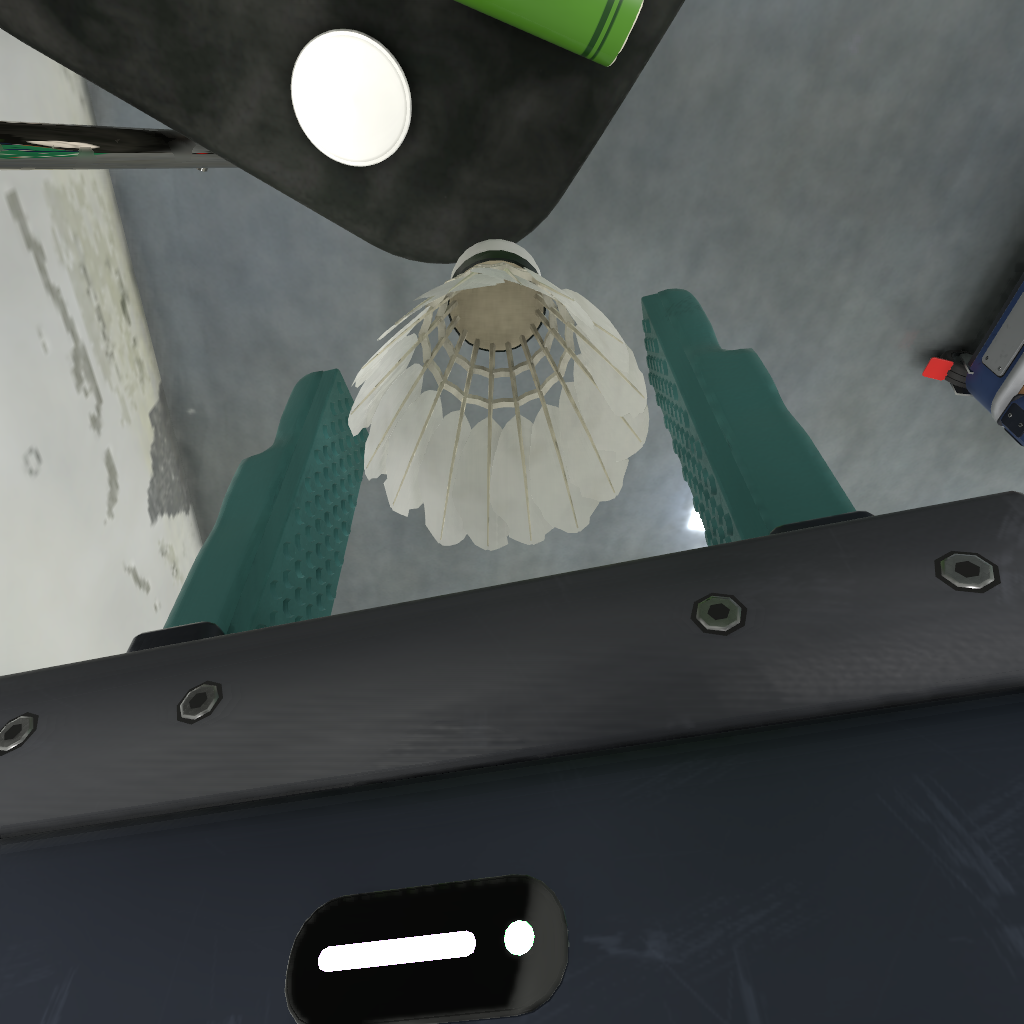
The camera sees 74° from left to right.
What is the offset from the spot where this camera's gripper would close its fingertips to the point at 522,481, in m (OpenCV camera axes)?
(0.006, 0.024, 0.012)

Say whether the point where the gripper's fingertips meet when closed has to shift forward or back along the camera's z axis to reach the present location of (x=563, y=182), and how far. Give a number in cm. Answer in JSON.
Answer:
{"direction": "forward", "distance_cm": 30.2}

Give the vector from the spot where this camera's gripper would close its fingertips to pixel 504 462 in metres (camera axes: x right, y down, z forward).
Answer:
(0.002, 0.019, 0.015)

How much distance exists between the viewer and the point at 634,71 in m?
0.412

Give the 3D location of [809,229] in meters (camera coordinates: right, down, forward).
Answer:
(0.406, -0.385, 0.921)

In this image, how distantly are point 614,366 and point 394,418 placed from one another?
49 millimetres

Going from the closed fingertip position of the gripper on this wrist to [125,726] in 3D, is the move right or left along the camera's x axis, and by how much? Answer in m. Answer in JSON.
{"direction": "left", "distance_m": 0.035}

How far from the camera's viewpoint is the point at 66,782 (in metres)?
0.063

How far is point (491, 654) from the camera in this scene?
0.062 m

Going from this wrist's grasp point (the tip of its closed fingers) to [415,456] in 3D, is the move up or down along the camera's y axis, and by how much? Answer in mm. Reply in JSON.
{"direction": "down", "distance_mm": 18}

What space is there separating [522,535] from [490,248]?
77 millimetres

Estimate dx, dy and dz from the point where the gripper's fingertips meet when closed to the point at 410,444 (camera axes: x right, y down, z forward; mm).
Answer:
(-20, 15, 5)

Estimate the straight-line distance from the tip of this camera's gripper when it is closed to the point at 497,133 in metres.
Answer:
0.348

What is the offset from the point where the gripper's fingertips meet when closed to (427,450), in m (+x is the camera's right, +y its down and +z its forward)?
(-0.016, 0.017, 0.008)

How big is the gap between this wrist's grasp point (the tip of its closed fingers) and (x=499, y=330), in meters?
0.038

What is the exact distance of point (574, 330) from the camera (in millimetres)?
157

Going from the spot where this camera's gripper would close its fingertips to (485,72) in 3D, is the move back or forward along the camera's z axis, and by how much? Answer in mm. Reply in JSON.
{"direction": "forward", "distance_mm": 257}

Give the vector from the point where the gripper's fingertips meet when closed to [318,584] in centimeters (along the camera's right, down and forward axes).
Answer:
(-3.0, 4.3, -3.3)

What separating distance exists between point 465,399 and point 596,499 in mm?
47

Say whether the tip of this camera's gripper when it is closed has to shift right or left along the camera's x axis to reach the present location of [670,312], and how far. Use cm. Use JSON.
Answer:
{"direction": "right", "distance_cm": 3.4}
